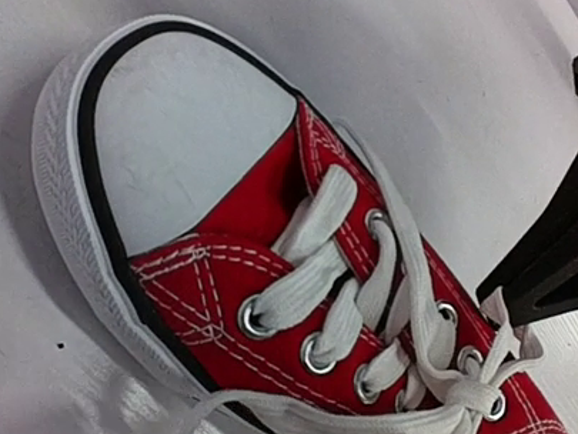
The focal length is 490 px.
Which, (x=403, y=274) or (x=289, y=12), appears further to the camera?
(x=289, y=12)

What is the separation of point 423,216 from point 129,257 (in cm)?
14.8

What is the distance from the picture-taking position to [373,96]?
8.34 inches

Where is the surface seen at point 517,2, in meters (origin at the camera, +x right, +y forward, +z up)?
(0.202, 0.370, 0.191)

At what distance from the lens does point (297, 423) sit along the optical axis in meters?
0.10

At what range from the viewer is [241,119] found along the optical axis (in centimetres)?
11.3

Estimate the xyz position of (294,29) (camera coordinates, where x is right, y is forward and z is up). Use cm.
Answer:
(0.2, 19.5, 7.9)

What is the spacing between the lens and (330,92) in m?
0.20

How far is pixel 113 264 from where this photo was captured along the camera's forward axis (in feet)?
0.31

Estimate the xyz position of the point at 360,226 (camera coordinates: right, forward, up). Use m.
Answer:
(0.018, 0.125, -0.002)

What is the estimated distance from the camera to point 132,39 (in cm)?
9.9

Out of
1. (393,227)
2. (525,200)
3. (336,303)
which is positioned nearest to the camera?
(336,303)

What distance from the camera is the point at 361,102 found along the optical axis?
8.14 inches

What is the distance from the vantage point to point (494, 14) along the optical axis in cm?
32.6

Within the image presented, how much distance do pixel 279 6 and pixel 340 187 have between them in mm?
110

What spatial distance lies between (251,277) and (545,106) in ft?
1.07

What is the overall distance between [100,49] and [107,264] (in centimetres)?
4.6

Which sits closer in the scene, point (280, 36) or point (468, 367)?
point (468, 367)

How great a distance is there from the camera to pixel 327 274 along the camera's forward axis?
0.11 meters

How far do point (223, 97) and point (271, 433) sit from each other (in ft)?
0.27

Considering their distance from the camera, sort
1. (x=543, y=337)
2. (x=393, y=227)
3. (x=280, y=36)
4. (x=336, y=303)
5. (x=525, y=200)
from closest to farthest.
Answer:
(x=336, y=303), (x=393, y=227), (x=280, y=36), (x=543, y=337), (x=525, y=200)

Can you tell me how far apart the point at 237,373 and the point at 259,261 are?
0.03 metres

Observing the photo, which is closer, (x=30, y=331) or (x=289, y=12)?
(x=30, y=331)
